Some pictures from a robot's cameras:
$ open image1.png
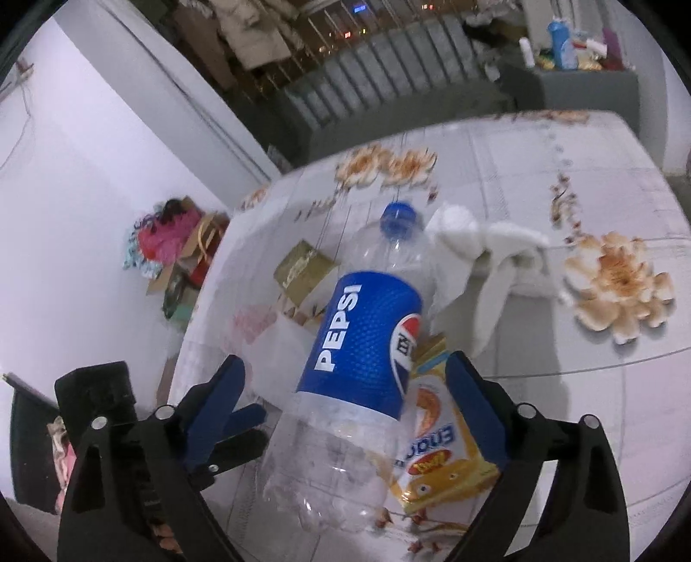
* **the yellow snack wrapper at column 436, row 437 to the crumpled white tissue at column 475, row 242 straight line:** 0.134 metres.
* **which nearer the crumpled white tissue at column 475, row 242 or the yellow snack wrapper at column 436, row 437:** The yellow snack wrapper.
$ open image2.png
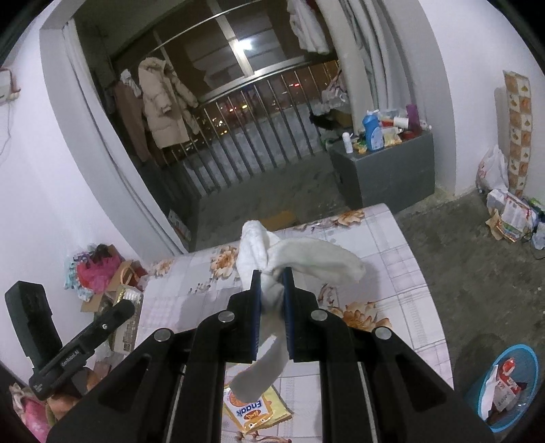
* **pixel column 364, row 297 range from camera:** 0.306 metres.
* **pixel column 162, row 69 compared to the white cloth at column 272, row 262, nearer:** The white cloth at column 272, row 262.
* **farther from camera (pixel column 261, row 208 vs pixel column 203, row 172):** Pixel column 203, row 172.
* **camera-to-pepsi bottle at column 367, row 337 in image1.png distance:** 0.133 metres.
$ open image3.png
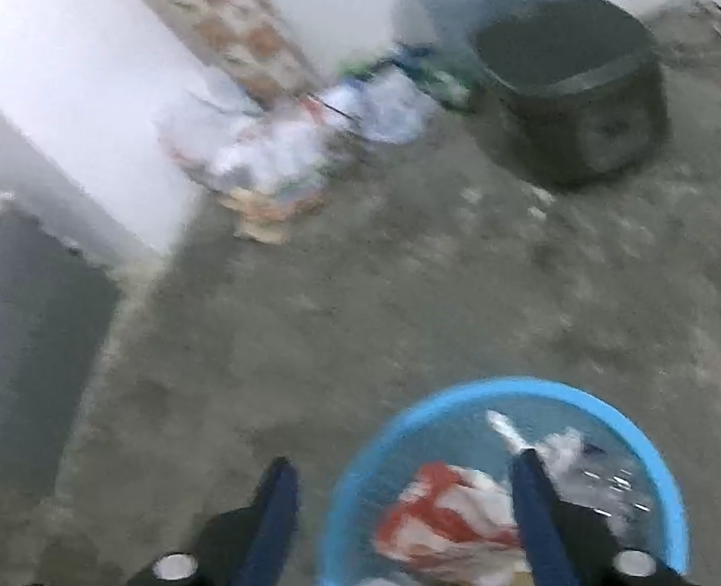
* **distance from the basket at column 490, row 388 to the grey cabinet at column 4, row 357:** 1.043 metres.
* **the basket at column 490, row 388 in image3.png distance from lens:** 0.351 metres.
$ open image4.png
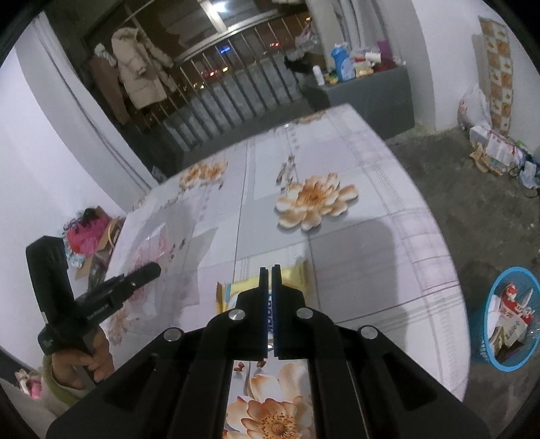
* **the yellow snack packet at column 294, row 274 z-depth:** 0.214 metres.
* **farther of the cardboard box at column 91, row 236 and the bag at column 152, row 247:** The cardboard box.
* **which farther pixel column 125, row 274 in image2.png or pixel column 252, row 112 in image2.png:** Pixel column 252, row 112 in image2.png.
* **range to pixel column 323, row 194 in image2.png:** 1.562 metres.
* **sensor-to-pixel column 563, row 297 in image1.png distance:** 0.140 metres.
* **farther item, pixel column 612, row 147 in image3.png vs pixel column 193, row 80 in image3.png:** Pixel column 193, row 80 in image3.png.
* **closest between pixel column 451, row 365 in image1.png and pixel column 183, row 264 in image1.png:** Pixel column 451, row 365 in image1.png.
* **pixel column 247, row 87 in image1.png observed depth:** 1.707 metres.
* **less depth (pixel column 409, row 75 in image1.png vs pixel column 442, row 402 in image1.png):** Pixel column 442, row 402 in image1.png.
